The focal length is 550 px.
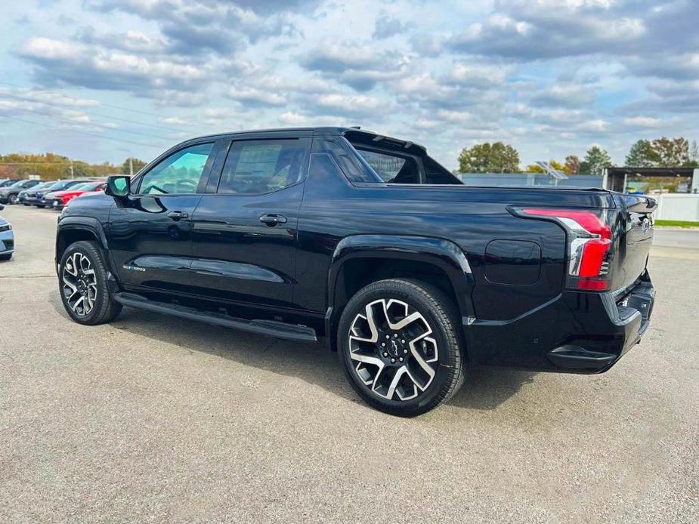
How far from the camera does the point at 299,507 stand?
2.49 metres

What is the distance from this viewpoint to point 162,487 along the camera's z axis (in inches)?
103

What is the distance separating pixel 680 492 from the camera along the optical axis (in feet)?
8.68

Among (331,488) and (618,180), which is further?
(618,180)

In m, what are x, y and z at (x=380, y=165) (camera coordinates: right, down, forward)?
(0.25, -0.76, 4.36)

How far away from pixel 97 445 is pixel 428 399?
6.17ft

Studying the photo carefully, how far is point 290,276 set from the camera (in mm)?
3857

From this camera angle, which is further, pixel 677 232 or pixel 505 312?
pixel 677 232

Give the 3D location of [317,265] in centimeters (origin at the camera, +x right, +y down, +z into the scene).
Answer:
(-21, 2, 372)

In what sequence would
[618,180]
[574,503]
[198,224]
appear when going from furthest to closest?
[618,180] → [198,224] → [574,503]

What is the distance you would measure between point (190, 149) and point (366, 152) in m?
1.57

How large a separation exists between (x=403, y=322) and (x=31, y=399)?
2476 mm

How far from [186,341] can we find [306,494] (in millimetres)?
2709

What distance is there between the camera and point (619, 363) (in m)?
4.58

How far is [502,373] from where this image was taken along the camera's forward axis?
4.25 metres

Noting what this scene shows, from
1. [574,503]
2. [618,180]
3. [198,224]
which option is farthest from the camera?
[618,180]

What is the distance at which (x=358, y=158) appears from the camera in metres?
3.83

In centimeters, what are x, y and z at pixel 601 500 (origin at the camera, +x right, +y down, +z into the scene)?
(119, 113, 259)

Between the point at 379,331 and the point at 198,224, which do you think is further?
the point at 198,224

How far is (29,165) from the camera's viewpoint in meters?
67.5

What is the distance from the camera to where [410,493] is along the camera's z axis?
8.61 ft

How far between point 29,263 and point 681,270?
11505 mm

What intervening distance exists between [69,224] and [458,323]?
4095 millimetres
